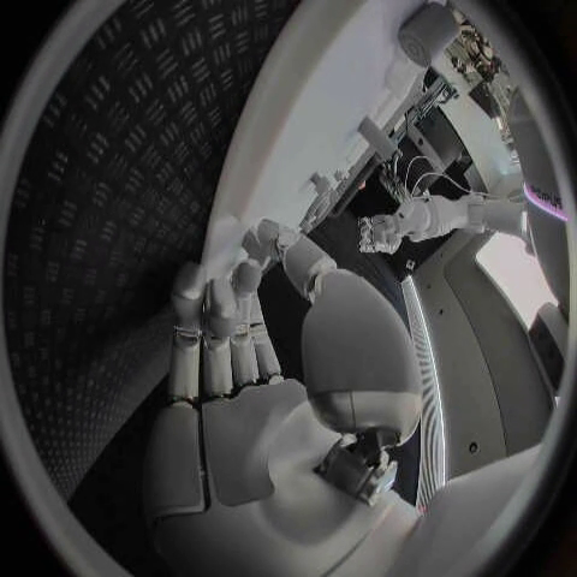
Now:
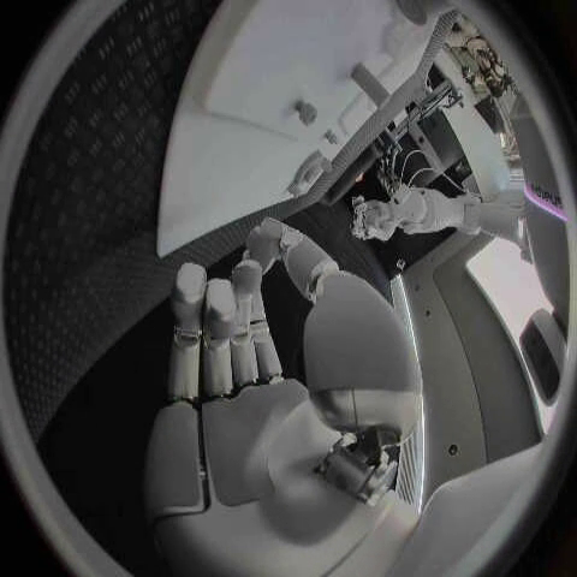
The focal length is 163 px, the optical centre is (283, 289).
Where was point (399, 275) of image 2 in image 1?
[410, 276]
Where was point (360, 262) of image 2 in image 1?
[369, 269]
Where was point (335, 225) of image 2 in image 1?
[343, 235]
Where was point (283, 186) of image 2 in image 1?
[295, 226]
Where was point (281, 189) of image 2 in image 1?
[294, 228]
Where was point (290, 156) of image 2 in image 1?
[302, 205]
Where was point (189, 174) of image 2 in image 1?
[223, 257]
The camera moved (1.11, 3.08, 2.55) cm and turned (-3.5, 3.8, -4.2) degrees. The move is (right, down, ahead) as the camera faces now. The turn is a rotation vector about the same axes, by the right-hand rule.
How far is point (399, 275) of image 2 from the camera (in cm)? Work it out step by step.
Same point in image 1: (410, 276)
Lens distortion: too large to triangulate
Depth by eye ≈ 302.9 cm
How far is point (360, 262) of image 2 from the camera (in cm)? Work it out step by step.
Same point in image 1: (369, 269)
Lens distortion: too large to triangulate
Depth by eye ≈ 201.9 cm
